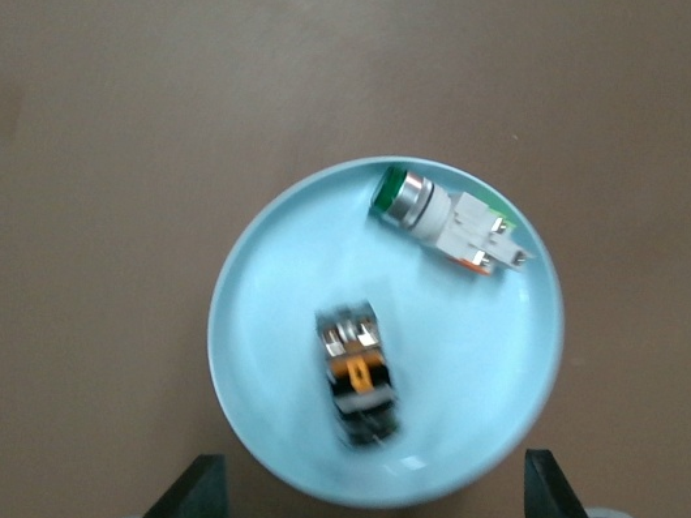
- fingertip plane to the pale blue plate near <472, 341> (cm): 12.7
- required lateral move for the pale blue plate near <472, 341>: right
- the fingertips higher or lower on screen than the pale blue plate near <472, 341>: lower
